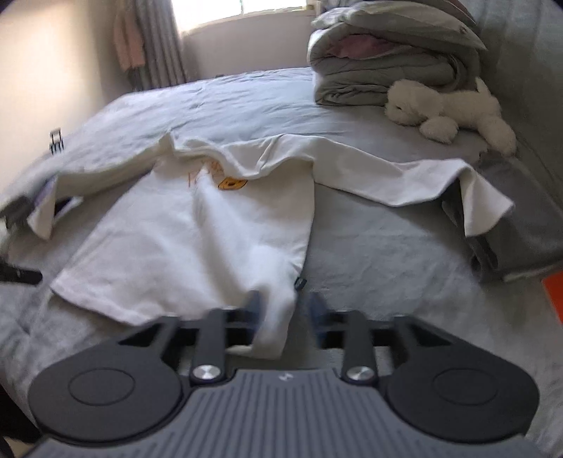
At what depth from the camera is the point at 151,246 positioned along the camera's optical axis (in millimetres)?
301

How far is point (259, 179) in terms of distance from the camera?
376 millimetres

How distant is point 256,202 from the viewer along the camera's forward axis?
13.53 inches

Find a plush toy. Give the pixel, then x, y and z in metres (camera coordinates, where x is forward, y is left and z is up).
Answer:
(447, 113), at (0.431, -0.347, 0.256)

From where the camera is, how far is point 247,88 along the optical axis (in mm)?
966

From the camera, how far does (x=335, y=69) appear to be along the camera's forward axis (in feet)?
1.99

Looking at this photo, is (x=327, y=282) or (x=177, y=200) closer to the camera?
(x=327, y=282)

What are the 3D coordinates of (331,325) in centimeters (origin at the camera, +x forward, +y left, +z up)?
(8.6, -1.7, -3.2)

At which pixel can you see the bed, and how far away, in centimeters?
(369, 247), 27.0 centimeters

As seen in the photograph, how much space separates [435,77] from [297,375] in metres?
0.79

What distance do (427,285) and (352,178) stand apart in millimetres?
200

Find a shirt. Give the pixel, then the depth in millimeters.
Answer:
(197,240), 300 millimeters

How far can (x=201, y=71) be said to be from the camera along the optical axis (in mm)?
2177

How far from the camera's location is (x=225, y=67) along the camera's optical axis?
7.047ft

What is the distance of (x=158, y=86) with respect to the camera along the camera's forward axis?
85.80 inches

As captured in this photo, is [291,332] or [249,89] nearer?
[291,332]

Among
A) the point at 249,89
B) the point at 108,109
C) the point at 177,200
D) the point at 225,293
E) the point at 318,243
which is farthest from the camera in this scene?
the point at 108,109

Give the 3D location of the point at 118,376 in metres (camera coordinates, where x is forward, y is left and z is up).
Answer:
(0.048, 0.041, -0.035)

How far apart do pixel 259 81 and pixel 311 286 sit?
1126 mm

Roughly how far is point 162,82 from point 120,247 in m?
2.62
